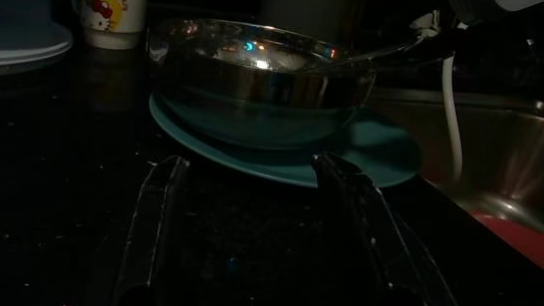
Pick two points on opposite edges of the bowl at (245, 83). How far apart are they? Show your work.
Actual size ≈ 14.6 cm
Opposite edges: (150, 59), (354, 112)
Size in pixels = √((354 - 150)² + (112 - 59)²) = 211 px
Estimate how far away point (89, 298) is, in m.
0.066
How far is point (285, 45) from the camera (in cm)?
37.0
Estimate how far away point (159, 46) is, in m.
0.285
